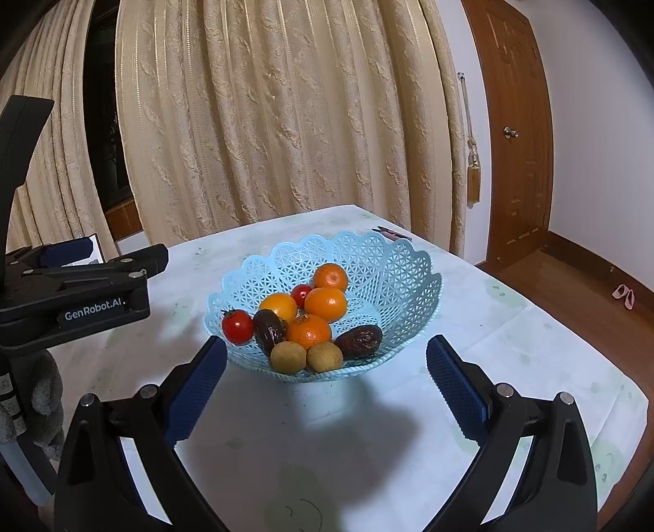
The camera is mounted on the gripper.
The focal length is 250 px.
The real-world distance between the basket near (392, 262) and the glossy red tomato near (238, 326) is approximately 0.173 m.
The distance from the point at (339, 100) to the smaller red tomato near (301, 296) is 0.714 m.
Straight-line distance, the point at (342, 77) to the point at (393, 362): 0.808 m.
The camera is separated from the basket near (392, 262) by 0.269 m.
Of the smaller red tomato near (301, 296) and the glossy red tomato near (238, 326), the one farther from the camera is the smaller red tomato.
